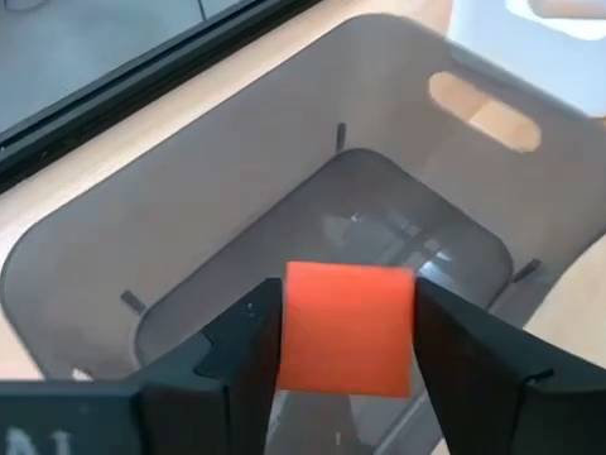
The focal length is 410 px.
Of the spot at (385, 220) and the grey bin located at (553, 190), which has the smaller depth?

the grey bin located at (553, 190)

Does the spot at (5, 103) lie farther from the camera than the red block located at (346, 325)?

yep

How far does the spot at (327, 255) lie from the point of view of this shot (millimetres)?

approx. 212 millimetres

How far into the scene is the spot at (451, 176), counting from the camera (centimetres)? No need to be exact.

approx. 22 centimetres

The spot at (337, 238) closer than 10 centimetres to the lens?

nope

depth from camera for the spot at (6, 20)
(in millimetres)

approx. 1673 millimetres

